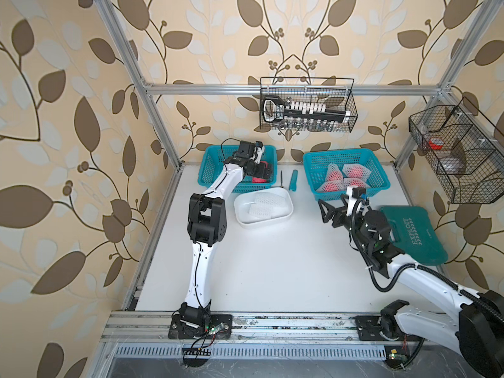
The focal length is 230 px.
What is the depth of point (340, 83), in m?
0.93
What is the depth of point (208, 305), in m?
0.68
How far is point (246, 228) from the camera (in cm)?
99.8
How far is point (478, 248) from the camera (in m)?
0.79
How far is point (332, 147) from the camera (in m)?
1.19
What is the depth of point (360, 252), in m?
0.61
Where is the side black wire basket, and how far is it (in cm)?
(474, 162), 74.5 cm
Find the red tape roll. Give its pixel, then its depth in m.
(435, 144), 0.825 m
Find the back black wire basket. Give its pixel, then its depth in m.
(287, 103), 0.819 m
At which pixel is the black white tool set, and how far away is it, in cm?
(274, 109), 85.1 cm
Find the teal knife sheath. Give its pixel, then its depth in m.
(292, 186), 1.140 m
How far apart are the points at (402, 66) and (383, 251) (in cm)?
70.2
